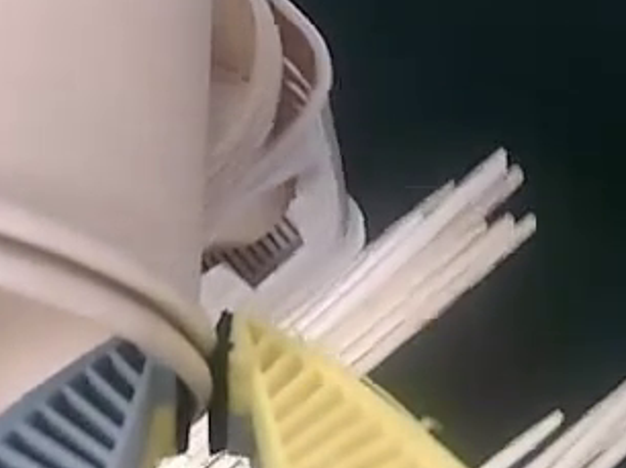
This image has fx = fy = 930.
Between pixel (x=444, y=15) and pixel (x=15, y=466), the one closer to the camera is pixel (x=15, y=466).
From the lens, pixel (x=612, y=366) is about 34.9 centimeters away.
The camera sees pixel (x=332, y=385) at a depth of 11.7 centimeters.
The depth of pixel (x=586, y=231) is 36.3 centimeters.
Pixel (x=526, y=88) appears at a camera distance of 38.1 centimeters.
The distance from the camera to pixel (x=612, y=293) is 35.6 centimeters.
